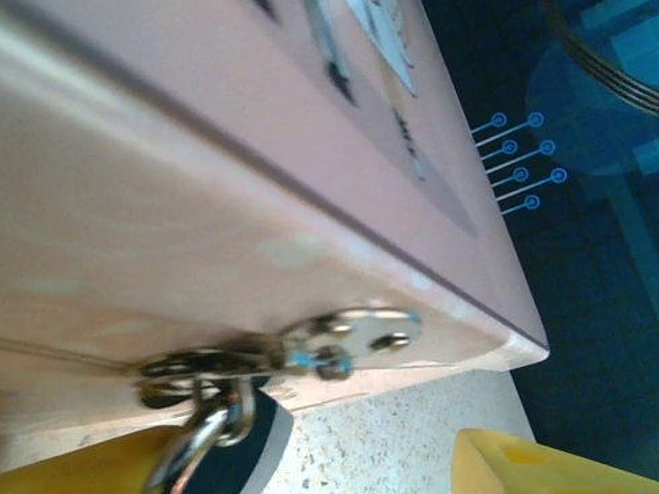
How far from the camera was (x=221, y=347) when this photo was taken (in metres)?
0.073

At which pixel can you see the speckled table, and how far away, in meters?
(380, 491), 0.217 meters

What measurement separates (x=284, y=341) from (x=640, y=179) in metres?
0.652

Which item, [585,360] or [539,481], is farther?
[585,360]

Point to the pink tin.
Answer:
[150, 221]

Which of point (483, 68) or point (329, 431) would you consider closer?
point (329, 431)

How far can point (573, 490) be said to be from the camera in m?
0.069

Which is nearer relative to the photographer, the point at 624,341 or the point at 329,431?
the point at 329,431

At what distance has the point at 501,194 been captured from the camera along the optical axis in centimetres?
66.8

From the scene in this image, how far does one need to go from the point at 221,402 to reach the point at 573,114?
661mm

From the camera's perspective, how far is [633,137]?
0.612 meters

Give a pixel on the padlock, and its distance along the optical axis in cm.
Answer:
(238, 458), 8.2 cm

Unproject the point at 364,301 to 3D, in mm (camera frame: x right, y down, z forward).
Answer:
(4, 7, 67)

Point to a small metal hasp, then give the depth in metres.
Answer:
(340, 336), 0.073 metres

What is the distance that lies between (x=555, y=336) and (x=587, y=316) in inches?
1.74

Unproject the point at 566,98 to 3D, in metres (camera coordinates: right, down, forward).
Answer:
(0.282, -0.177, 0.639)

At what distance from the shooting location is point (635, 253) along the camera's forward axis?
0.613 meters

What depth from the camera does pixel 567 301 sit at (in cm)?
64.0

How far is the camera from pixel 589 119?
62.9 centimetres

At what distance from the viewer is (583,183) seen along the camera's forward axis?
0.633 metres

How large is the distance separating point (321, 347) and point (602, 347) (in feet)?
2.123
